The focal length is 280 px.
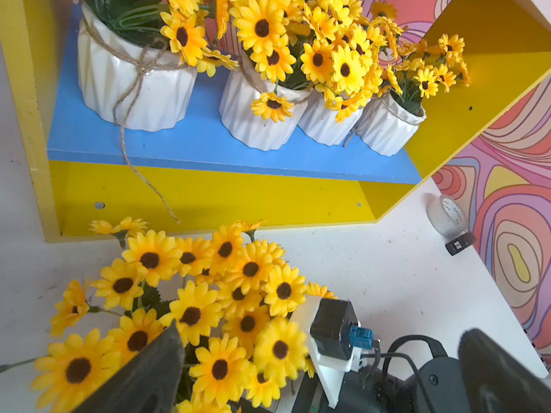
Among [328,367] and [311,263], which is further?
[311,263]

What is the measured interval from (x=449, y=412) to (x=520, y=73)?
391mm

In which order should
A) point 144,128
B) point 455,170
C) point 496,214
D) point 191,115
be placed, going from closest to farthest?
1. point 144,128
2. point 191,115
3. point 496,214
4. point 455,170

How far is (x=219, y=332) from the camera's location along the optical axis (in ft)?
0.73

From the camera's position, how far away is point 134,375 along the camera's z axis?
8.2cm

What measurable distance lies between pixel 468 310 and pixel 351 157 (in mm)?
415

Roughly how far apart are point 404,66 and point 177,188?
0.36 m

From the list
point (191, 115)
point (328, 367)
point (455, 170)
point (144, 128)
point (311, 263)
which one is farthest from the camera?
point (455, 170)

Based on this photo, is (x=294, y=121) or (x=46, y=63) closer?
(x=46, y=63)

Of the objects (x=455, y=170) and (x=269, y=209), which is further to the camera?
(x=455, y=170)

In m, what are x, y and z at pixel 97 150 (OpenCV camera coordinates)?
(-0.143, -0.044, 0.255)

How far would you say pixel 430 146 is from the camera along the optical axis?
44.5 centimetres

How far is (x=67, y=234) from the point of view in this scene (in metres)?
0.34

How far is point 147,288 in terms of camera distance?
0.718 ft

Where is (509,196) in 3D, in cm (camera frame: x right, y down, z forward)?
(62.2, -2.3, 66.4)

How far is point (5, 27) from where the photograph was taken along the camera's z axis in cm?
16.8

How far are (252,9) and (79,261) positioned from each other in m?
0.30

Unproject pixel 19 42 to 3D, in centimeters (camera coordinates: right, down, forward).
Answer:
(-14.0, -8.6, 17.5)

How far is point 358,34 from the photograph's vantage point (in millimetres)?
232

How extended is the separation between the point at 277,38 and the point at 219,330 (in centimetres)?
20.6

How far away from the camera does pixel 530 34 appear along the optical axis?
0.31 metres

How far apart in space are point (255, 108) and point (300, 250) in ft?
0.90

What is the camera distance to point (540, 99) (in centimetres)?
59.6
